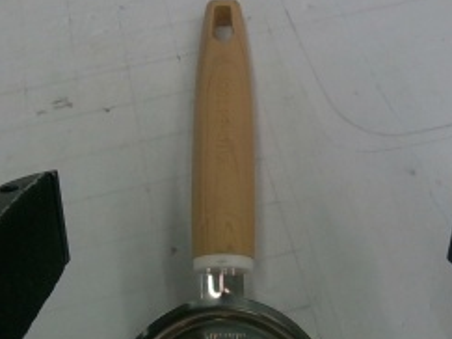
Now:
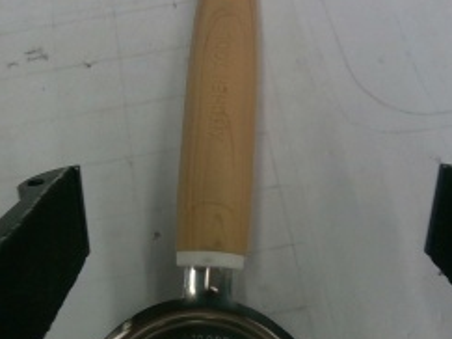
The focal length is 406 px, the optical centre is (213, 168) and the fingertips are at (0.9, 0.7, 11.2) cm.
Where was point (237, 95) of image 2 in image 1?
[237, 125]
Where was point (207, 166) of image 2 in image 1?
[216, 183]
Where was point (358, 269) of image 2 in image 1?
[353, 269]
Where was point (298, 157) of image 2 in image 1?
[292, 176]
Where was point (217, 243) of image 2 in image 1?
[229, 247]
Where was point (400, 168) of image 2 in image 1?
[381, 181]
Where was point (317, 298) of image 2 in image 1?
[318, 297]
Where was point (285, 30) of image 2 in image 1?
[273, 73]
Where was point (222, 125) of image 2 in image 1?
[227, 149]
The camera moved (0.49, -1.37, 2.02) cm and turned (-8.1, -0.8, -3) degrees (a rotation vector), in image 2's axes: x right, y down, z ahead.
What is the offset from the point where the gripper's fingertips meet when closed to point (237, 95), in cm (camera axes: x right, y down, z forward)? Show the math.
Match in image 1: (237, 125)
Lens distortion: small
With the camera's turn undone = (237, 125) rotated by (8.1, 0.8, 3) degrees = (247, 67)
Disparity in y = 67 - 95 = -28 px
Pixels from centre = 67 - 168 = -101 px
Depth = (focal length * move down - pixels from centre * move ahead) / disparity = (406 * (-1.37) - (-101) * 2.02) / (-28) = (-556.22 - (-204.02)) / (-28) = -352.2 / (-28) = 12.6 cm
Right of the camera = (x - centre x) * depth / focal length = (237 - 213) * 12.6 / 406 = 0.7 cm
Down from the camera = (y - centre y) * depth / focal length = (95 - 168) * 12.6 / 406 = -2.3 cm
From the fingertips = (right, down, depth) - fingertips = (0.7, -2.3, 12.6) - (0.9, 0.7, 11.2) = (-0.2, -3.0, 1.4) cm
Between the fingers? no
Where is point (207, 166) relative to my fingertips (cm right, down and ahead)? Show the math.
Match in image 1: (216, 183)
Lens distortion: small
With the camera's turn undone = (216, 183) rotated by (8.1, 0.8, 3) degrees = (222, 126)
Disparity in y = 126 - 166 = -40 px
Pixels from centre = 126 - 168 = -42 px
Depth = (focal length * move down - pixels from centre * move ahead) / disparity = (406 * (-1.37) - (-42) * 2.02) / (-40) = (-556.22 - (-84.84)) / (-40) = -471.38 / (-40) = 11.8 cm
Right of the camera = (x - centre x) * depth / focal length = (207 - 213) * 11.8 / 406 = -0.2 cm
Down from the camera = (y - centre y) * depth / focal length = (166 - 168) * 11.8 / 406 = -0.1 cm
From the fingertips = (right, down, depth) - fingertips = (-0.2, -0.1, 11.8) - (0.9, 0.7, 11.2) = (-1.1, -0.8, 0.6) cm
Between the fingers? maybe
